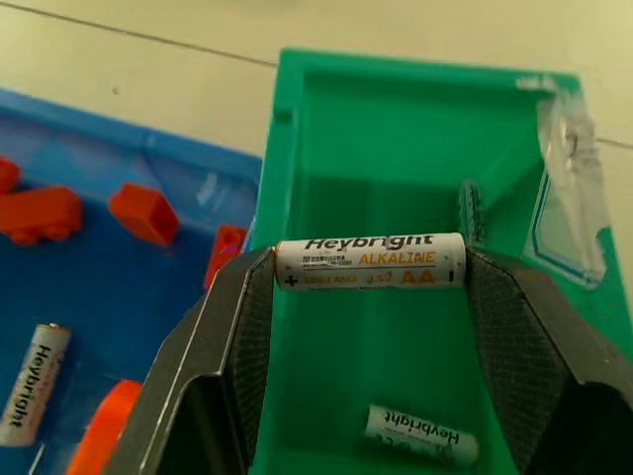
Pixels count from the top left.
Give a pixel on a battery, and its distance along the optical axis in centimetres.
(368,261), 9.7cm

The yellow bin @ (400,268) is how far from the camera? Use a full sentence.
I can't find the yellow bin in this picture.

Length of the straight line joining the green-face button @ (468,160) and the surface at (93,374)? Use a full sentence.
I don't see the green-face button anywhere in the frame.

